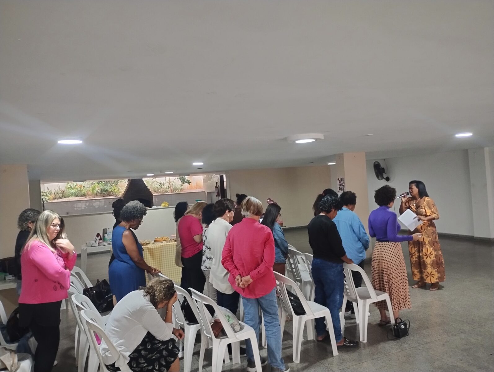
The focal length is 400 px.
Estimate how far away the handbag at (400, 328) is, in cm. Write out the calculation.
Edges: (399, 317), (399, 338)
Actual span: about 23.0 cm
Span in pixels = 338 - 317 = 21 px
Distance from the camera = focal length * actual span / span in pixels = 400 * 23.0 / 21 = 438.1 cm
